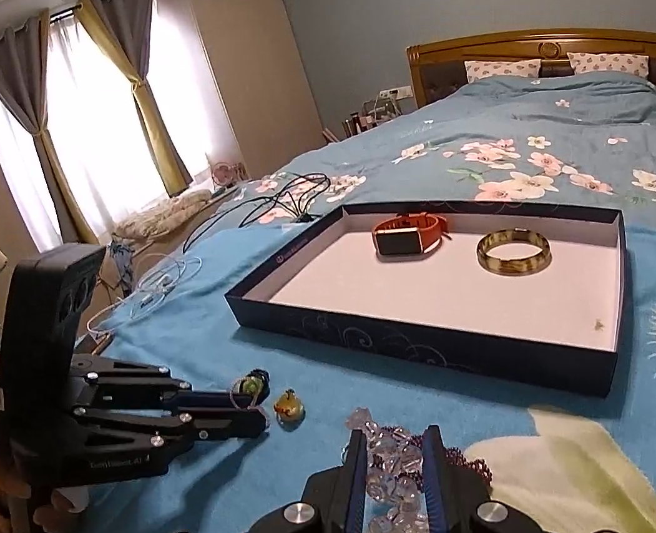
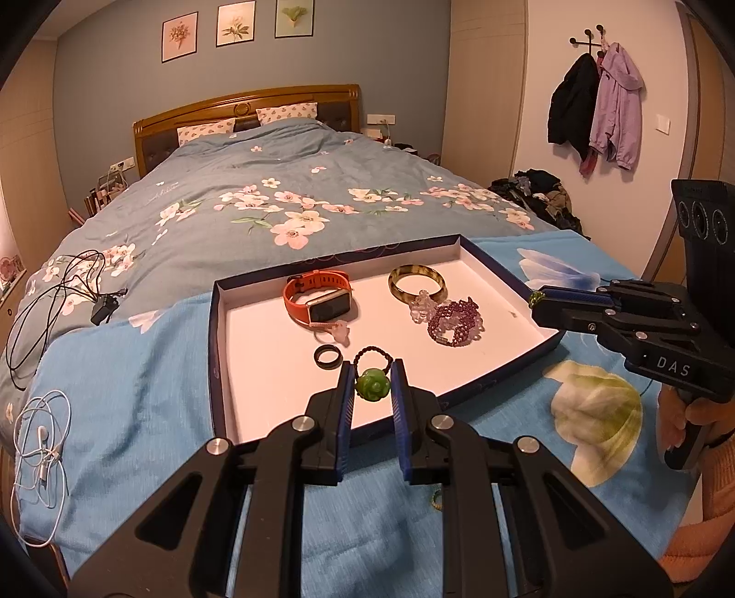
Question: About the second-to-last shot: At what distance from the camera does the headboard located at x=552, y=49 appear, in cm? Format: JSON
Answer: {"value_cm": 161.6}

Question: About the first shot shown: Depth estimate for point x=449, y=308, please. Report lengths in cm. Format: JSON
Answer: {"value_cm": 26.0}

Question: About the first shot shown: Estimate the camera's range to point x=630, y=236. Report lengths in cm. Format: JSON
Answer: {"value_cm": 25.6}

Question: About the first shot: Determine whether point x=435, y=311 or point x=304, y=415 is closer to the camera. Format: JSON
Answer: {"value": "point x=304, y=415"}

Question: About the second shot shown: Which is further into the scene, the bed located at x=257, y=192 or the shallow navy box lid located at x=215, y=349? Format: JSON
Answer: {"value": "bed"}

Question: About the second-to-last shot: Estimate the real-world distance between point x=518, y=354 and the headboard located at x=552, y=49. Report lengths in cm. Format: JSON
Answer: {"value_cm": 221.7}

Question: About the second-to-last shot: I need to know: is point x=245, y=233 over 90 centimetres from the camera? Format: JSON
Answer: {"value": false}

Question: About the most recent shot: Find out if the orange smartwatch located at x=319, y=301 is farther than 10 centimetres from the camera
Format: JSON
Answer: {"value": true}

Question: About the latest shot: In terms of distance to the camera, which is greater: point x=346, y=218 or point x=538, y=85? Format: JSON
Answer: {"value": "point x=538, y=85"}

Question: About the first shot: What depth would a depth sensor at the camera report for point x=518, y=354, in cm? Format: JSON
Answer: {"value_cm": 17.2}

